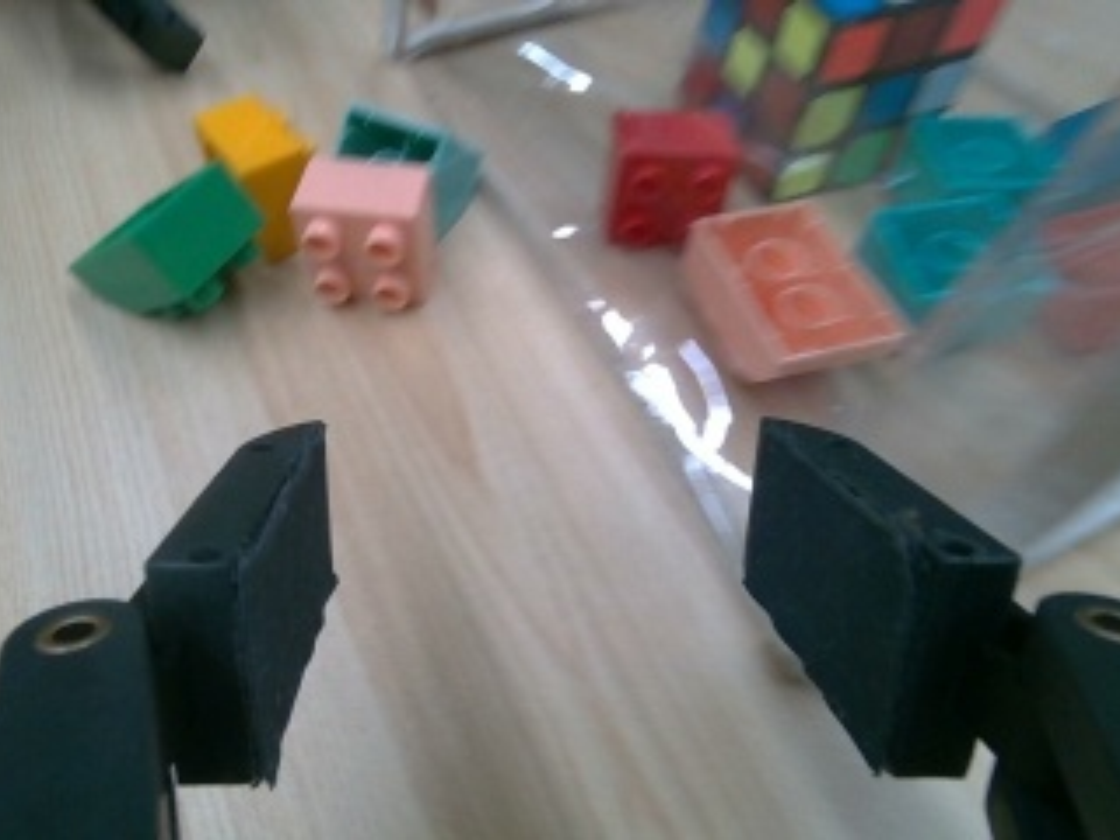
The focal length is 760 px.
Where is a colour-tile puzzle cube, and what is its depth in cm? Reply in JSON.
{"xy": [824, 68], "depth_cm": 19.2}
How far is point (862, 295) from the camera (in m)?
0.176
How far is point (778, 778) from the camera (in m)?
0.141
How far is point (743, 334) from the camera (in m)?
0.179
